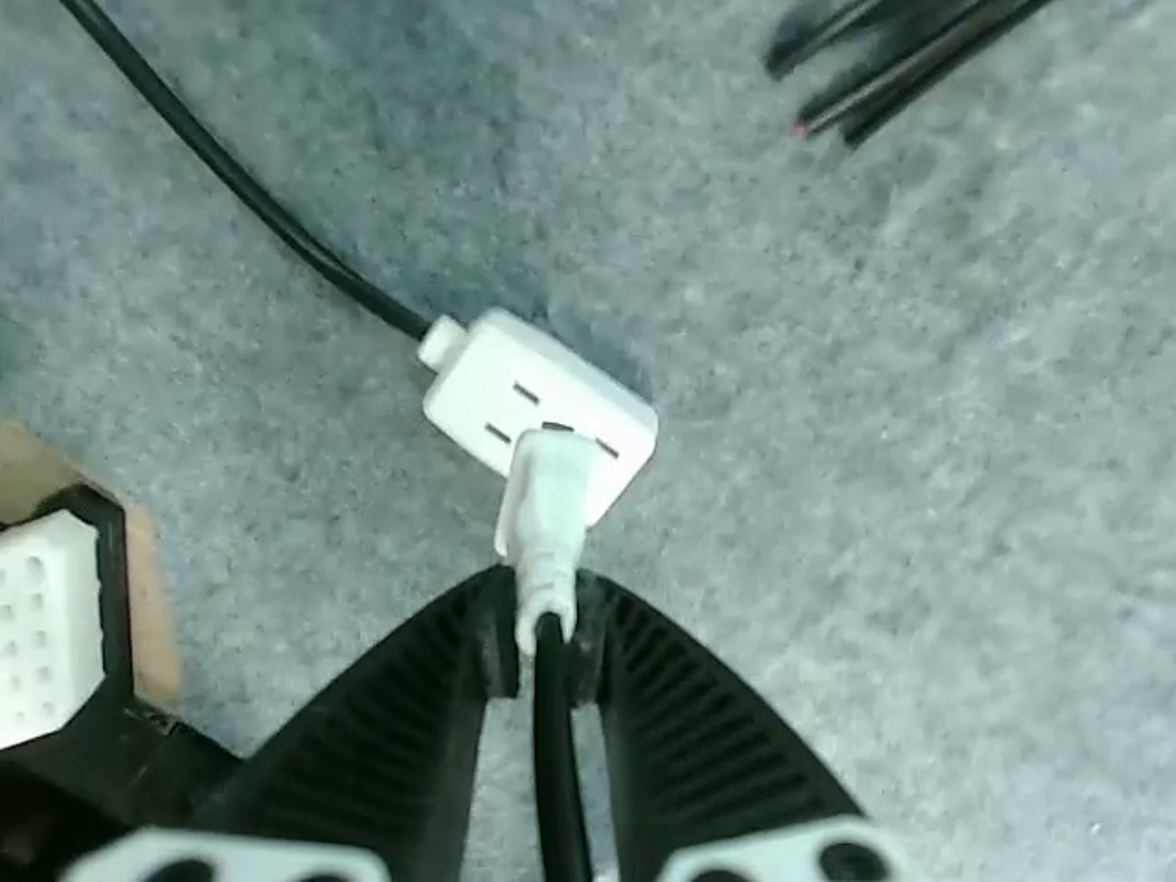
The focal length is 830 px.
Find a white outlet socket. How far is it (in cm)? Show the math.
Pixel: (537, 410)
Endpoints: (489, 468), (568, 350)
Size in pixels = √((568 − 489)² + (468 − 350)²) = 142 px
Actual size ≈ 3.2 cm
Distance = focal length × actual size ÷ size in pixels = 830 × 3.2 ÷ 142 = 18.7 cm
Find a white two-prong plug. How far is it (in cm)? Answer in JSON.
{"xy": [548, 493], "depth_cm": 13.3}
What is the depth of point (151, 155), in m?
0.18
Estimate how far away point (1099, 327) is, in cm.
19.7
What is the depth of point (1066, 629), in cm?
22.5
